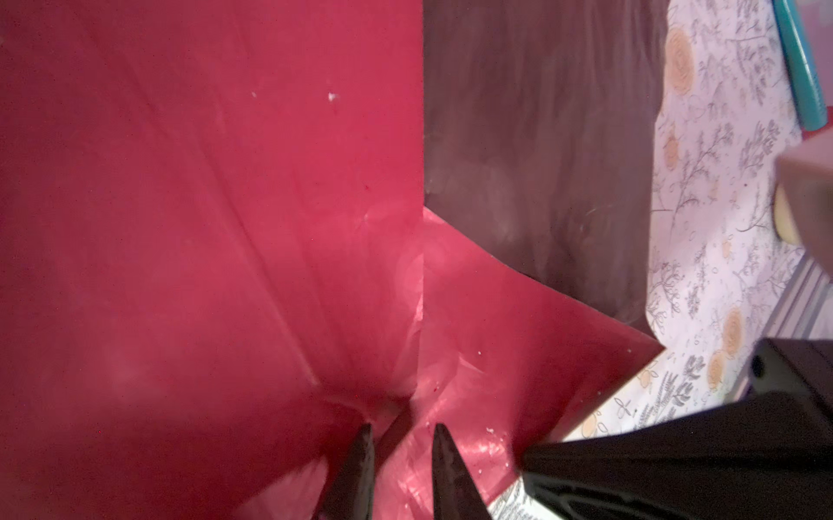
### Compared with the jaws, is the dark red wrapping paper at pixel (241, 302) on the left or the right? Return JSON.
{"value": "left"}

